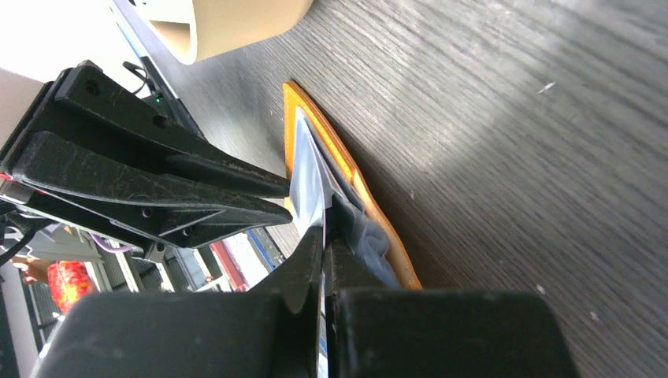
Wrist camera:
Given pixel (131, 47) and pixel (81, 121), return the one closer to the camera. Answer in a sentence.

Pixel (81, 121) is nearer.

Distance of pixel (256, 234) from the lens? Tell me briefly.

39.4cm or so.

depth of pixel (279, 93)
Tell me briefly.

16.6cm or so.

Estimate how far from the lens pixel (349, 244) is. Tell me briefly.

Close to 12.8cm.

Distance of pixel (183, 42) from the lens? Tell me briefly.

About 11.3cm from the camera.

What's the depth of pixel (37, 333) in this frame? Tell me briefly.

About 323.1cm from the camera.

